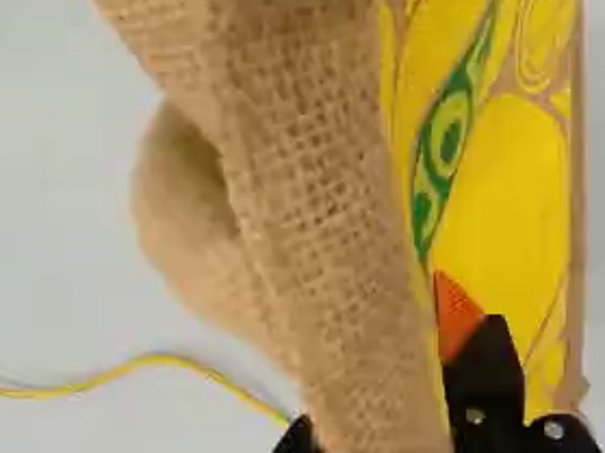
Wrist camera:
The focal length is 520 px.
More than 590 mm between the camera and the spot at pixel [178, 324]? (Y/N) Y
The spot at pixel [42, 163] or the spot at pixel [549, 295]: which one is farther away from the camera? Reply in plain English. The spot at pixel [42, 163].
Depth reading at the spot at pixel [599, 423]? Measure in millimeters. Roughly is fine. Reply in plain English. Around 625 mm.
What's the depth to the spot at pixel [113, 417]? Measure in millimeters. Roughly is fine. Reply in plain English. I'd say 863 mm.
